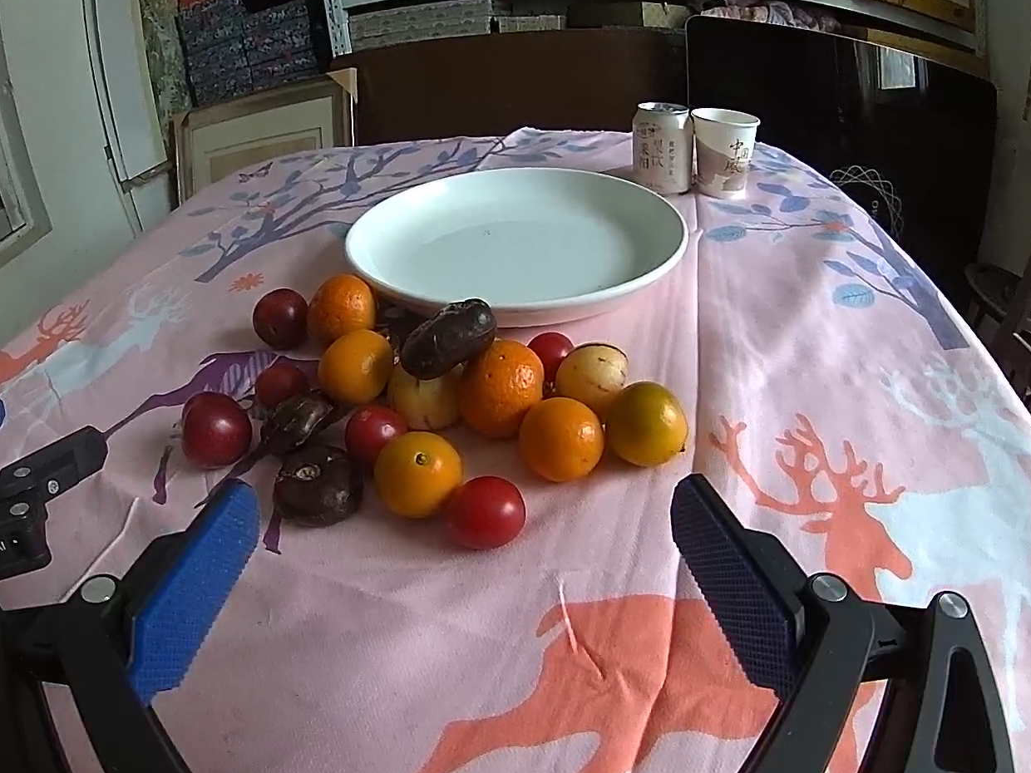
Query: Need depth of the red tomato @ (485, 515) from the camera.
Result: Roughly 18.7 cm.
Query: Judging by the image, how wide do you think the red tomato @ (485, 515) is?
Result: 3.1 cm, roughly.
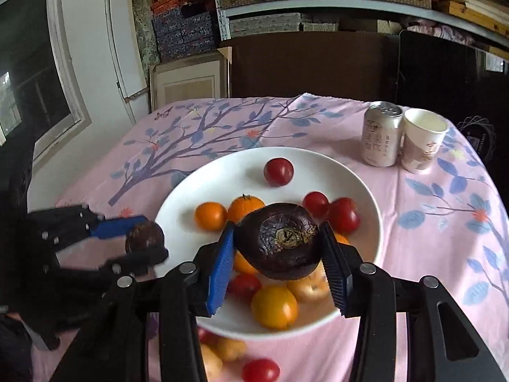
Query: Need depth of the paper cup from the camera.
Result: Roughly 25.5 cm.
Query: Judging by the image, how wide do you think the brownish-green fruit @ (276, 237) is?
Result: 4.0 cm, roughly.
